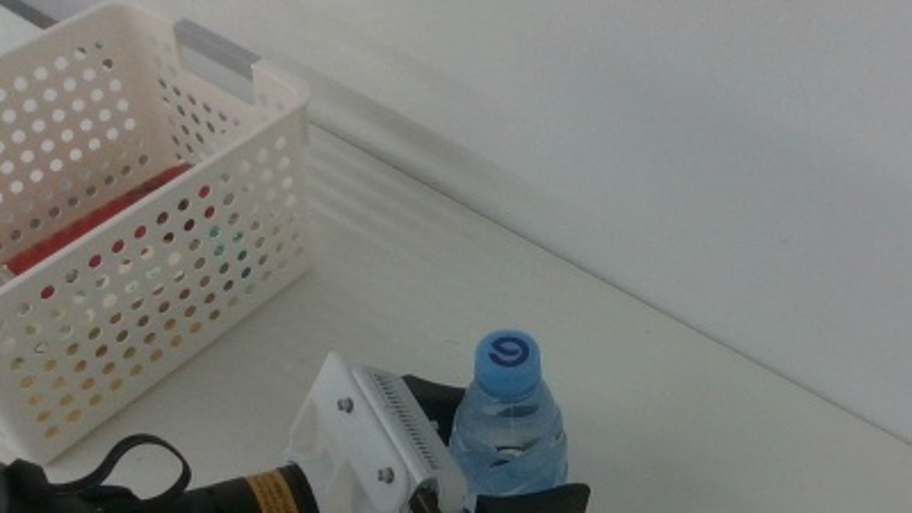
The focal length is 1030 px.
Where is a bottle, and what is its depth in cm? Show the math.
Location: (507, 438)
Opposite edges: (453, 426), (555, 402)
Size in pixels = √((555 − 453)² + (426 − 402)²) = 105 px
Real size ≈ 5.4 cm
Depth = focal length × real size ÷ size in pixels = 1030 × 5.4 ÷ 105 = 53.0 cm
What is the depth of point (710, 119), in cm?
62.3
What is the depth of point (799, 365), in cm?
71.2
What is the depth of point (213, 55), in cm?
68.3
